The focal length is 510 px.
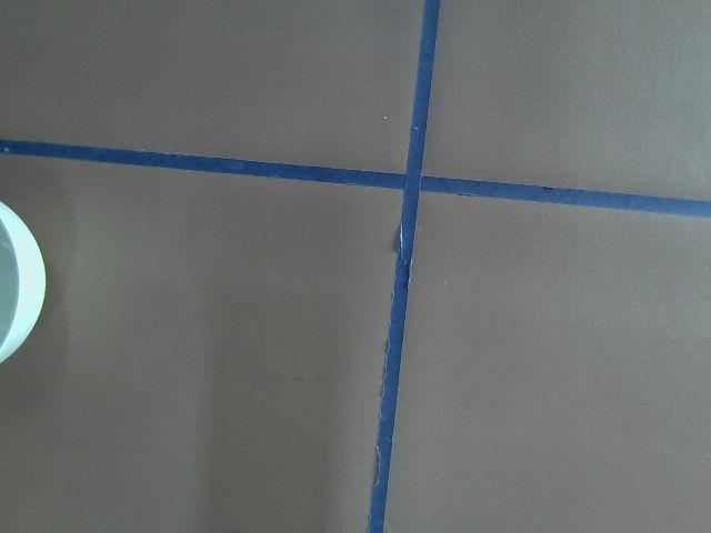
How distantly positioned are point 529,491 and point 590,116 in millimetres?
251

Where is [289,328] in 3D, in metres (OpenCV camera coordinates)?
(-0.046, 0.043, 0.351)

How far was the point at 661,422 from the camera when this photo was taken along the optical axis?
33.4cm

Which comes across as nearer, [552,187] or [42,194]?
[552,187]

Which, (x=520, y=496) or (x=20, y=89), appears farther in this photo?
(x=20, y=89)

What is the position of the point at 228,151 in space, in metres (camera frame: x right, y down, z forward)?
(-0.089, -0.078, 0.354)

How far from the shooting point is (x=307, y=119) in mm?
351

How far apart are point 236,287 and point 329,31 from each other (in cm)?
18.6

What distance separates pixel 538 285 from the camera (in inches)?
13.37

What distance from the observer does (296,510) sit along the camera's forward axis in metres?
0.350

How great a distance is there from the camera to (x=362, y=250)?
1.140ft

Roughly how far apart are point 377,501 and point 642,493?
0.174 meters

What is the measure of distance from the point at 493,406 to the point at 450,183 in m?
0.151

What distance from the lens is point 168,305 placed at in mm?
357

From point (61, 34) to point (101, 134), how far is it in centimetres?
7.8

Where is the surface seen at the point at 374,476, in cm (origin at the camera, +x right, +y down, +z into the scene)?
(1.2, 14.3, 34.6)

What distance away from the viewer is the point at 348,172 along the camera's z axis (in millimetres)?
348

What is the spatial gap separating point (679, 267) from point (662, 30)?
6.12 inches

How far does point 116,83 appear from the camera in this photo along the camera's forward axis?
0.360 metres

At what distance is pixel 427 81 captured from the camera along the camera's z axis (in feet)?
1.132
